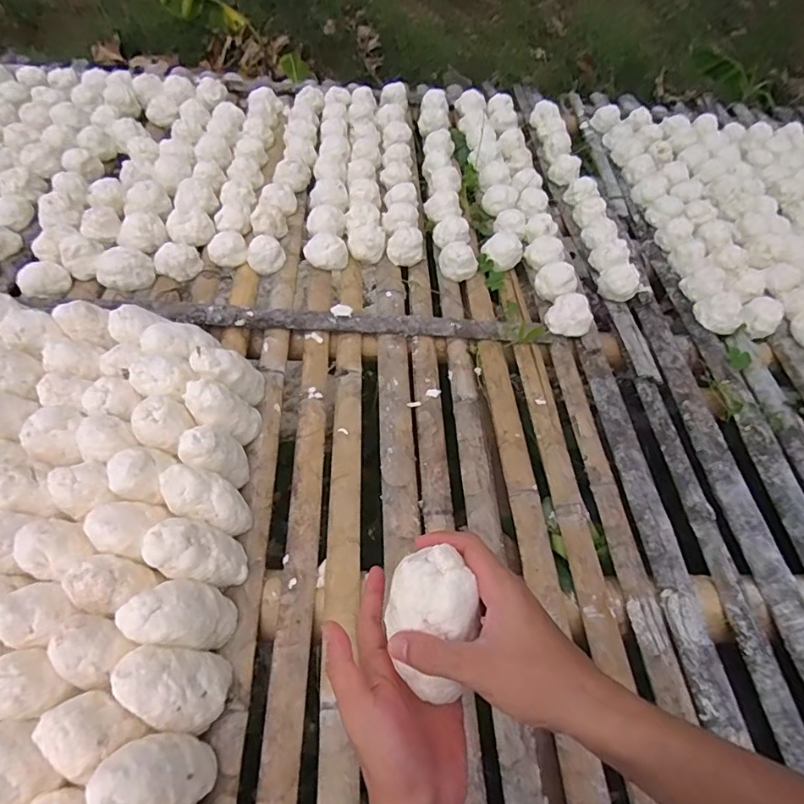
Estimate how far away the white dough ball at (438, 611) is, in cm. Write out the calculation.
Endpoints: (448, 544), (416, 695)
True size ~ 10.9 cm
Size in the image = sqrt((448 - 416)**2 + (695 - 544)**2) = 154 px
Focal length ~ 520 px
Depth = focal length * true size / size in the image = 520 * 10.9 / 154 = 36.8 cm
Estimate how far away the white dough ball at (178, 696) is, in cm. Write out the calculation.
Endpoints: (109, 682), (232, 682)
True size ~ 12.3 cm
Size in the image = 232 - 109 = 123 px
Depth = focal length * true size / size in the image = 520 * 12.3 / 123 = 52.0 cm
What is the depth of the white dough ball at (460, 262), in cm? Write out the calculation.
Endpoints: (457, 241), (457, 282)
True size ~ 7.8 cm
Size in the image = 282 - 241 = 41 px
Depth = focal length * true size / size in the image = 520 * 7.8 / 41 = 98.9 cm
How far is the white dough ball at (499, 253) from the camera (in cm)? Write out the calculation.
Endpoints: (489, 260), (516, 235)
True size ~ 7.3 cm
Size in the image = sqrt((516 - 489)**2 + (260 - 235)**2) = 37 px
Depth = focal length * true size / size in the image = 520 * 7.3 / 37 = 102.6 cm
